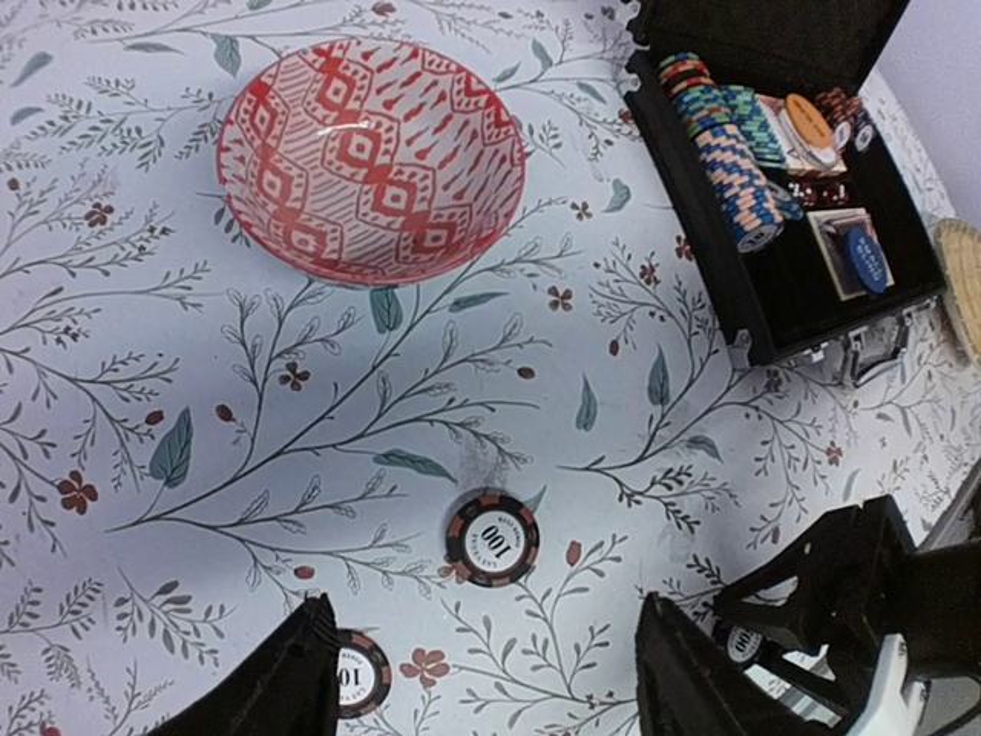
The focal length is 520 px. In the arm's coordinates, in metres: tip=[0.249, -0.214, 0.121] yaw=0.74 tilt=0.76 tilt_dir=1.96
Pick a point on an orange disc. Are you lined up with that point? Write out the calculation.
Orange disc: at (808, 120)
Spot straight below the gripper: (400, 557)
Error right in the image ≈ 0.274 m
Error up in the image ≈ 0.275 m
Image right, in the arm's axes = (cos(yaw), sin(yaw)) = (cos(0.74), sin(0.74)) = (0.738, 0.674)
Image up, in the arm's axes = (-sin(yaw), cos(yaw)) = (-0.674, 0.738)
Move = error right × image right + error up × image up = 0.274 × (0.738, 0.674) + 0.275 × (-0.674, 0.738) = (0.017, 0.388) m
Target = tip + move = (0.249, -0.214) + (0.017, 0.388) = (0.266, 0.174) m
Distance to move = √(0.017² + 0.388²) = 0.388 m
Lined up (within 0.02 m)? 0.388 ≥ 0.02, so no
